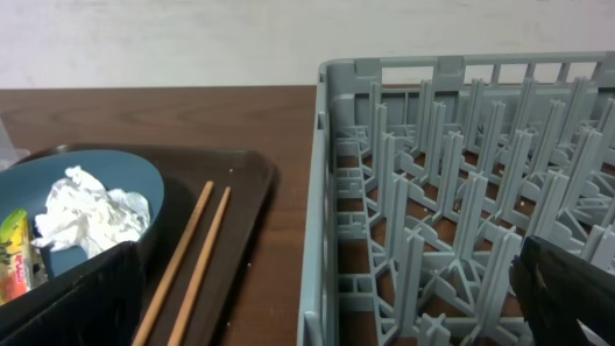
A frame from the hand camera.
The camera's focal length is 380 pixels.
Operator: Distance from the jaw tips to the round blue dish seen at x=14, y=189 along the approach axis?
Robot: roughly 0.223 m
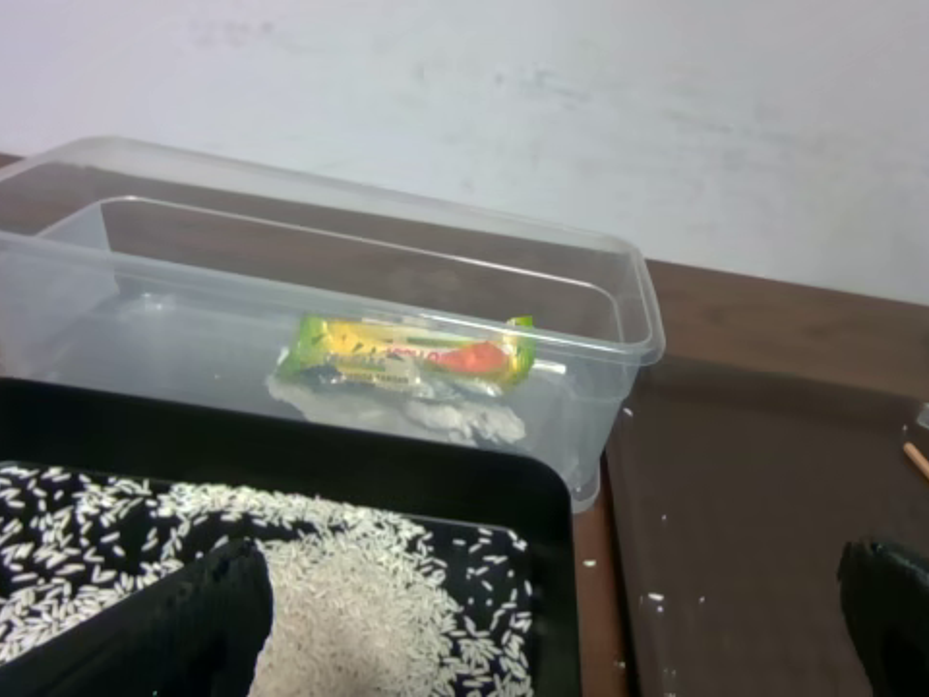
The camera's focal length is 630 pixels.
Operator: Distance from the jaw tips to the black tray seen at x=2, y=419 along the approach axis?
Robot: roughly 0.158 m
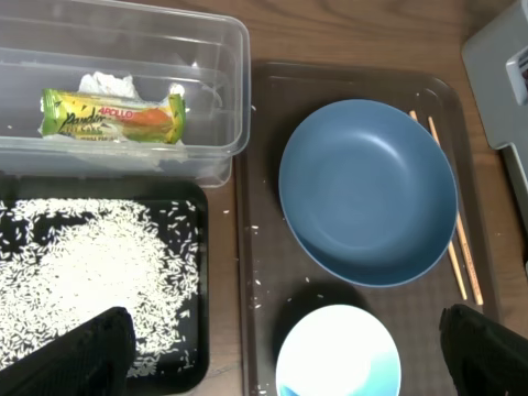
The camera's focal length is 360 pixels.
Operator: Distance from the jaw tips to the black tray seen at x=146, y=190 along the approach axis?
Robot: roughly 0.252 m
